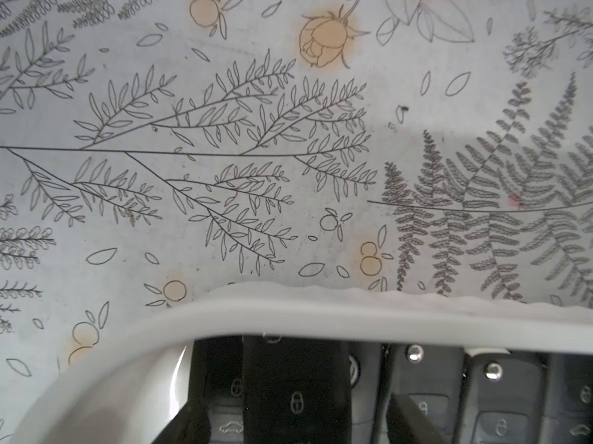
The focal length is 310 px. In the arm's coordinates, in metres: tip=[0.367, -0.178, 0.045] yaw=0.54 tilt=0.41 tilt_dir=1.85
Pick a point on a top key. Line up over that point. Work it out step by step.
Top key: pixel (295, 411)
Spot straight below the gripper: (293, 410)
Offset right in the image ≈ 0.000 m
Offset up in the image ≈ 0.002 m
Image right, in the arm's axes = (cos(yaw), sin(yaw)) = (cos(0.54), sin(0.54)) = (0.858, 0.514)
Image up, in the arm's axes = (-sin(yaw), cos(yaw)) = (-0.514, 0.858)
Move = offset right × image right + offset up × image up = 0.000 × (0.858, 0.514) + 0.002 × (-0.514, 0.858) = (-0.001, 0.002) m
Target = tip + move = (0.367, -0.178) + (-0.001, 0.002) = (0.366, -0.176) m
Length of the move = √((-0.001)² + 0.002²) = 0.002 m
Lined up already (within 0.02 m)? 0.002 < 0.02, so yes
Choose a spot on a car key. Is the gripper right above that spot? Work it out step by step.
Car key: pixel (295, 381)
Spot straight below the gripper: (293, 410)
Offset right in the image ≈ 0.000 m
Offset up in the image ≈ 0.009 m
Image right, in the arm's axes = (cos(yaw), sin(yaw)) = (cos(0.54), sin(0.54)) = (0.858, 0.514)
Image up, in the arm's axes = (-sin(yaw), cos(yaw)) = (-0.514, 0.858)
Move = offset right × image right + offset up × image up = 0.000 × (0.858, 0.514) + 0.009 × (-0.514, 0.858) = (-0.005, 0.008) m
Target = tip + move = (0.367, -0.178) + (-0.005, 0.008) = (0.362, -0.170) m
Length of the move = √((-0.005)² + 0.008²) = 0.009 m
Lined up (within 0.02 m)? 0.009 < 0.02, so yes
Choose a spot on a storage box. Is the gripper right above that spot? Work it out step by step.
Storage box: pixel (371, 322)
Spot straight below the gripper: (293, 410)
Offset right in the image ≈ 0.011 m
Offset up in the image ≈ 0.036 m
Image right, in the arm's axes = (cos(yaw), sin(yaw)) = (cos(0.54), sin(0.54)) = (0.858, 0.514)
Image up, in the arm's axes = (-sin(yaw), cos(yaw)) = (-0.514, 0.858)
Move = offset right × image right + offset up × image up = 0.011 × (0.858, 0.514) + 0.036 × (-0.514, 0.858) = (-0.009, 0.037) m
Target = tip + move = (0.367, -0.178) + (-0.009, 0.037) = (0.358, -0.141) m
Length of the move = √((-0.009)² + 0.037²) = 0.038 m
Lined up (within 0.02 m)? 0.038 ≥ 0.02, so no
